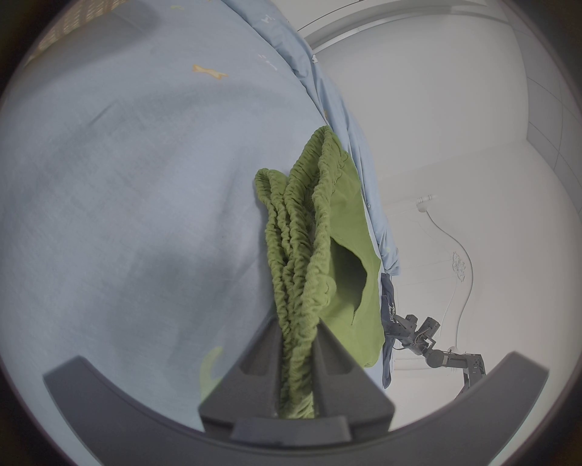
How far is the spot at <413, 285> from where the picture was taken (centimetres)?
That's 95.1 cm.
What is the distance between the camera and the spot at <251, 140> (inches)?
I'd say 5.0 in.
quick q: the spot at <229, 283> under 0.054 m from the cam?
no
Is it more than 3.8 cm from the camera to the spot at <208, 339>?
yes
